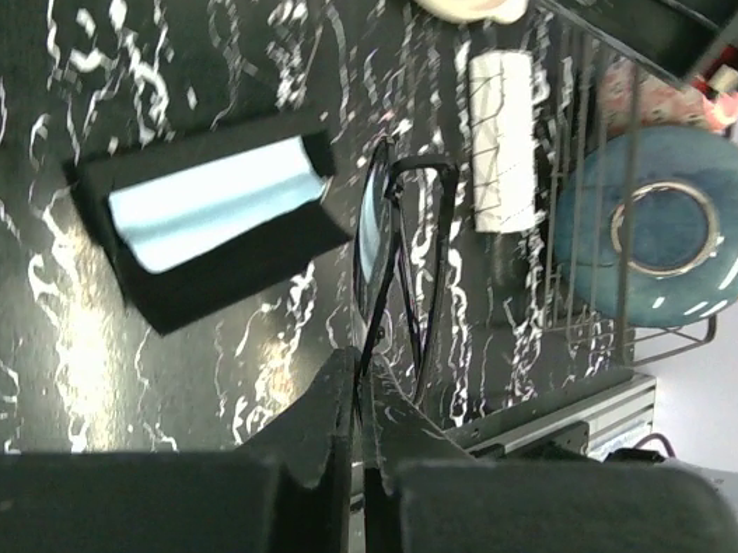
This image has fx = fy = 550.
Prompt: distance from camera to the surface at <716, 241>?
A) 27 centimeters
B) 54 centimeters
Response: B

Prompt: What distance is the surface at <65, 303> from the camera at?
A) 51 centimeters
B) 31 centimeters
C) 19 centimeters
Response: B

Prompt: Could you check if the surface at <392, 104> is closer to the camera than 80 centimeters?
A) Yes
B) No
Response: A

